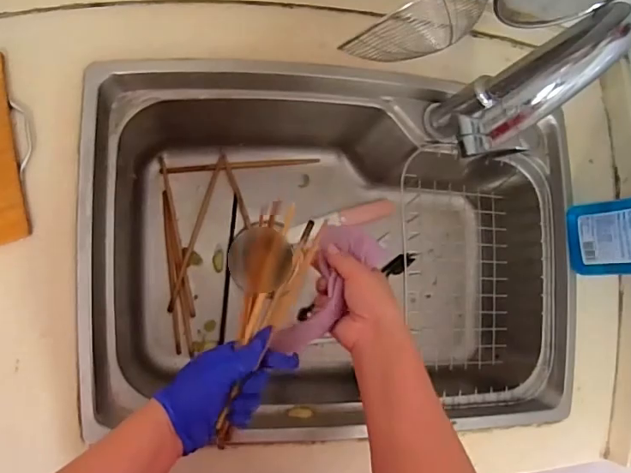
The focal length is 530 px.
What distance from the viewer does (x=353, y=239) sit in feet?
1.81

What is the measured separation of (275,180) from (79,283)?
352 mm

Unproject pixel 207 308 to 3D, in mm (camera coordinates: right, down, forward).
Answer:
(-155, 103, 743)

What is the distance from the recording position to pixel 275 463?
546 mm

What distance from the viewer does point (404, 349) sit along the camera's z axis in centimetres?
45.5

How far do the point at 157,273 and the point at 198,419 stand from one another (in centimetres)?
33.8

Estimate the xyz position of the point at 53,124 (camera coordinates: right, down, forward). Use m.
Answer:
(-0.283, -0.135, 0.528)

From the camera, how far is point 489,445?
0.61 m

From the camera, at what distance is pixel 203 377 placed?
0.44 meters

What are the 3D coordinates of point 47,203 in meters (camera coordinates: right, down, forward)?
(-0.284, -0.045, 0.517)

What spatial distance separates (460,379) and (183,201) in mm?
454

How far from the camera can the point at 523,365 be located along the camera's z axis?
0.68m

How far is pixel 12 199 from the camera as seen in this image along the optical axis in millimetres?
505

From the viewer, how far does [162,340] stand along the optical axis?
0.70 metres

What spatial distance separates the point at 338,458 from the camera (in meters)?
0.56
